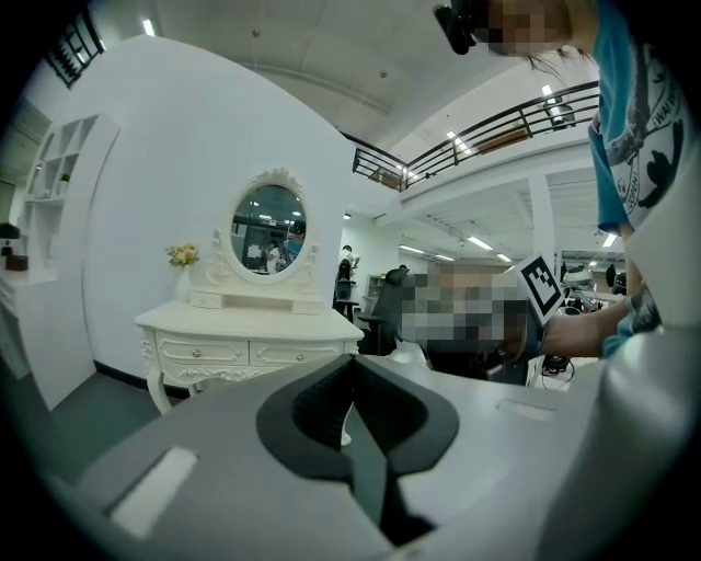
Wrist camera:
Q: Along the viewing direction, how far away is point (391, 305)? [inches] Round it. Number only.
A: 59
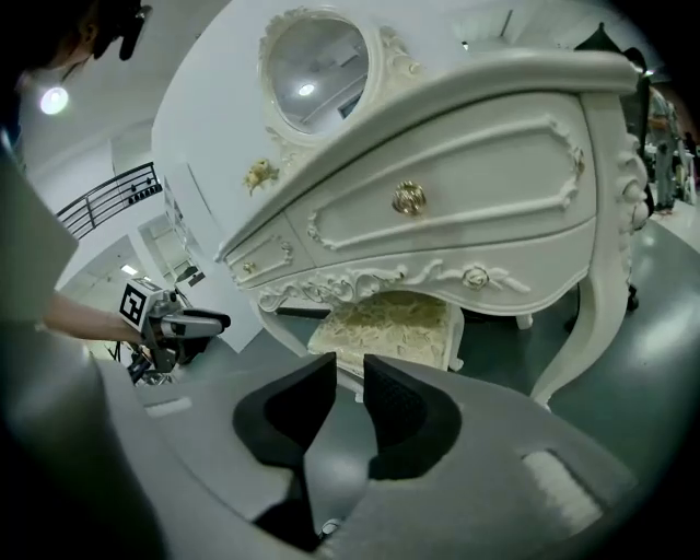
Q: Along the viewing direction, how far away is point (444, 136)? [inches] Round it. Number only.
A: 4
